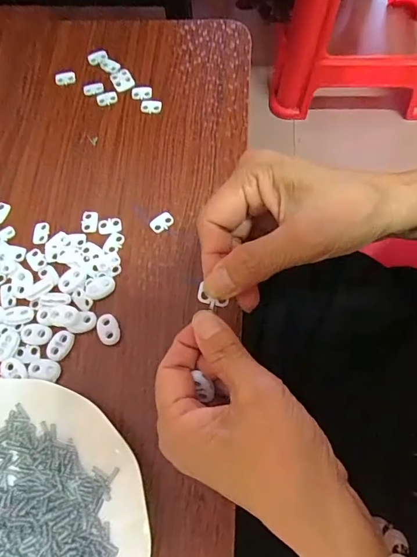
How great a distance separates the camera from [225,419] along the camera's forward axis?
8.25 inches

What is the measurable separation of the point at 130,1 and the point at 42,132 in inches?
9.55

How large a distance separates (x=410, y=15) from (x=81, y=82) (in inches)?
45.74

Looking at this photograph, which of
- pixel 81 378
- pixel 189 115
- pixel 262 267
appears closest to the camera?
pixel 262 267

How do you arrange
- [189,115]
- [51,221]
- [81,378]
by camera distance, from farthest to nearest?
[189,115] → [51,221] → [81,378]

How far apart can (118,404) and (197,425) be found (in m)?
0.11

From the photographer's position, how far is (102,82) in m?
0.40

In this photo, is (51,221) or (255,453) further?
(51,221)

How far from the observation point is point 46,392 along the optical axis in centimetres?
28.0

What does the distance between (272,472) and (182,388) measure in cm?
6.6

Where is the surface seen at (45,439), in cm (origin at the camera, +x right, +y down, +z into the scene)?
(-10.6, 10.4, 27.8)

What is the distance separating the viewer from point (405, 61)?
0.90m

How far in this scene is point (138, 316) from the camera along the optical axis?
322 mm

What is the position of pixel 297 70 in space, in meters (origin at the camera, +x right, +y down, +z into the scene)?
(0.232, -0.546, 1.126)

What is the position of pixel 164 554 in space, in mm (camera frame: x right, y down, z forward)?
(-27, 170, 264)

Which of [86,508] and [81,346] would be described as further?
[81,346]

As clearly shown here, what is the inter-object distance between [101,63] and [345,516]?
420mm

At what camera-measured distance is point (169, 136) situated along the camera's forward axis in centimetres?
38.4

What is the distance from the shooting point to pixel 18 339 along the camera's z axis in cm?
31.0

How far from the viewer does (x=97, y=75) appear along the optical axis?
0.41m

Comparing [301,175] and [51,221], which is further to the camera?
[51,221]

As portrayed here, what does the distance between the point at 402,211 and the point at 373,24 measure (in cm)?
127.1

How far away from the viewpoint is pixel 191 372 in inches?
9.64
